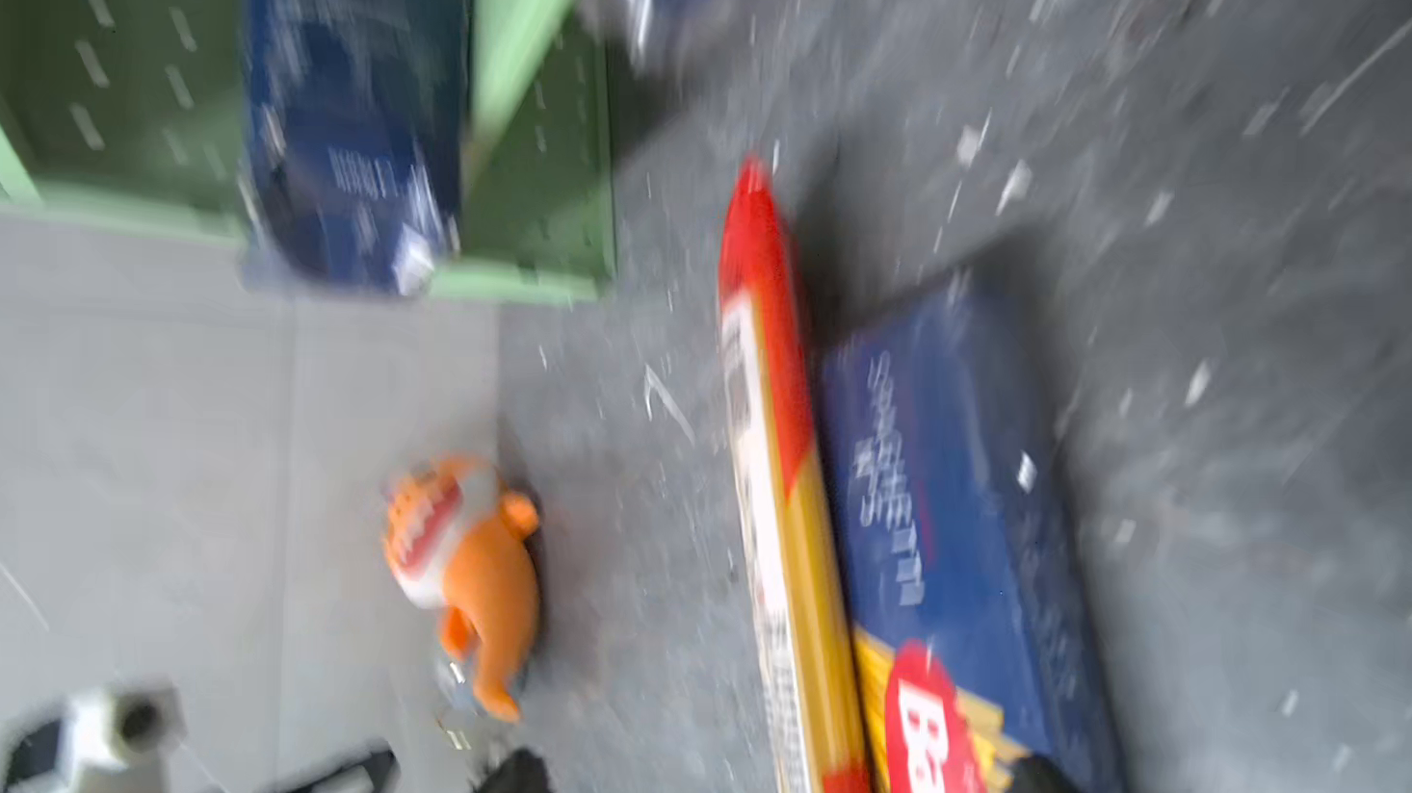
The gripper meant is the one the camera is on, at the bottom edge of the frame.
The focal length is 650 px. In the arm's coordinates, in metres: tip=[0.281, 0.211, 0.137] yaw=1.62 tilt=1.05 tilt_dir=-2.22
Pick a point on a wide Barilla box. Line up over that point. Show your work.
Wide Barilla box: pixel (983, 693)
Where the gripper would land: (1153, 653)
Error right in the image ~ -0.029 m
Error up in the image ~ -0.010 m
Image right, in the arm's axes = (cos(yaw), sin(yaw)) = (cos(1.62), sin(1.62)) = (-0.049, 0.999)
Image up, in the arm's axes = (-sin(yaw), cos(yaw)) = (-0.999, -0.049)
Move = error right * image right + error up * image up = -0.029 * (-0.049, 0.999) + (-0.010) * (-0.999, -0.049) = (0.011, -0.028) m
Goal = tip + move = (0.281, 0.211) + (0.011, -0.028) = (0.292, 0.183) m
Length of the move = sqrt(0.011**2 + (-0.028)**2) = 0.030 m
Lined up to begin with (within 0.02 m)? 0.030 >= 0.02, so no
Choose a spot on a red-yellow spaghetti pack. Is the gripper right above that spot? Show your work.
Red-yellow spaghetti pack: pixel (803, 641)
Where the gripper would land: (1153, 653)
Error right in the image ~ -0.079 m
Error up in the image ~ -0.002 m
Image right, in the arm's axes = (cos(yaw), sin(yaw)) = (cos(1.62), sin(1.62)) = (-0.049, 0.999)
Image up, in the arm's axes = (-sin(yaw), cos(yaw)) = (-0.999, -0.049)
Move = error right * image right + error up * image up = -0.079 * (-0.049, 0.999) + (-0.002) * (-0.999, -0.049) = (0.006, -0.079) m
Goal = tip + move = (0.281, 0.211) + (0.006, -0.079) = (0.287, 0.132) m
Length of the move = sqrt(0.006**2 + (-0.079)**2) = 0.079 m
Lined up (within 0.02 m)? 0.079 >= 0.02, so no
